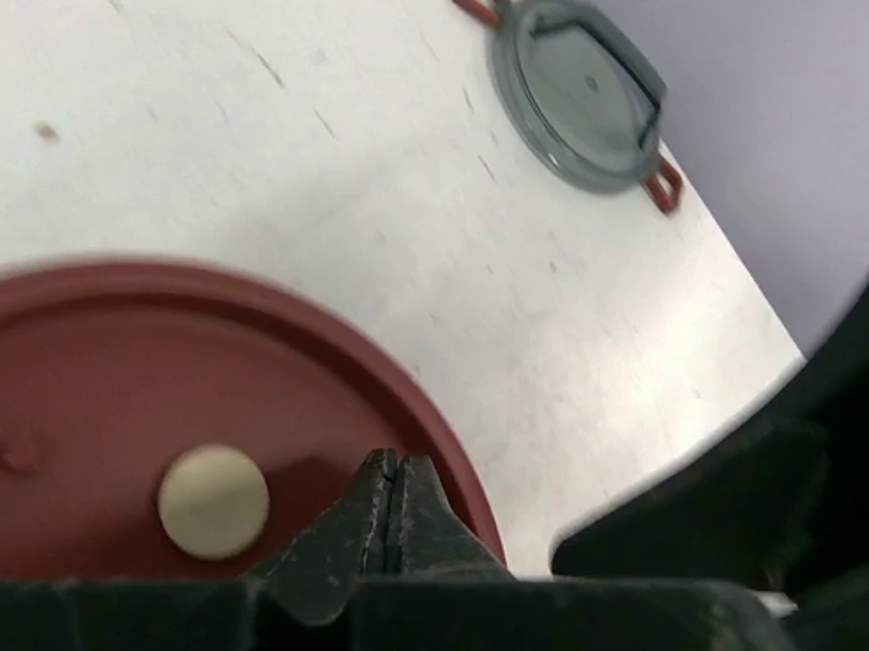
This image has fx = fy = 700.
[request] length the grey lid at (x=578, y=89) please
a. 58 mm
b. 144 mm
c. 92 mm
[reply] b. 144 mm
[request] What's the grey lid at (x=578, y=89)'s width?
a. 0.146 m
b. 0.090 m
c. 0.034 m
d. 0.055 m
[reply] b. 0.090 m
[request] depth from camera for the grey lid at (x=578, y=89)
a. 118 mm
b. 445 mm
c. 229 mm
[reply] b. 445 mm
